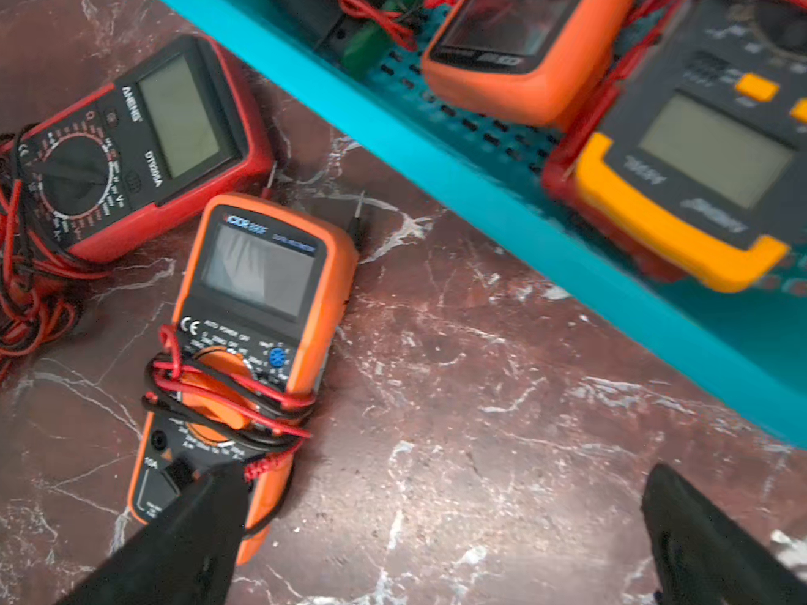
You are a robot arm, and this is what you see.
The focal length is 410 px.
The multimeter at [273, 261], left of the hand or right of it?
left

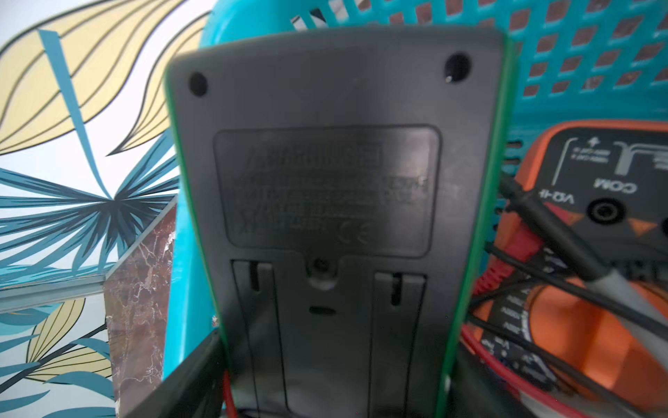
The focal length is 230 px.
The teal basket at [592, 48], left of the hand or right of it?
right

